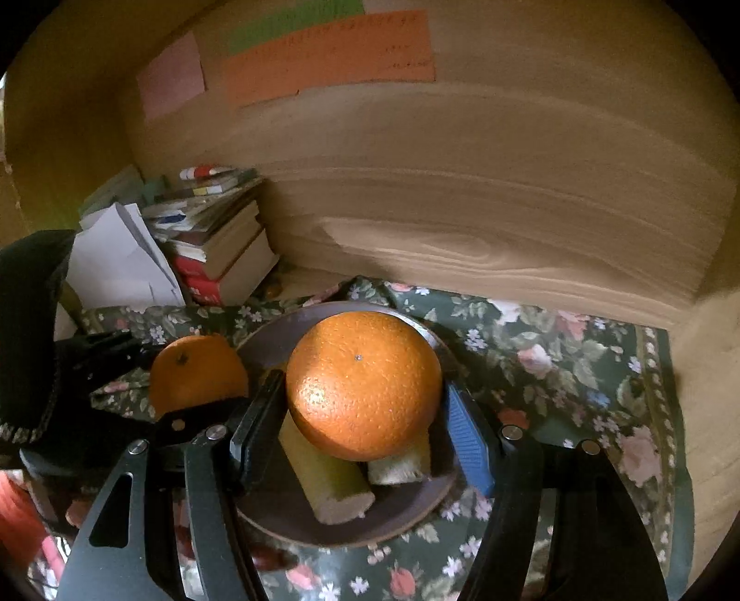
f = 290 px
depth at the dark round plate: 14.5 centimeters
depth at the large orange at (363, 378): 9.3 centimeters
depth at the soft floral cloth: 20.1 centimeters
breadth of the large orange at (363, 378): 5.8 centimeters
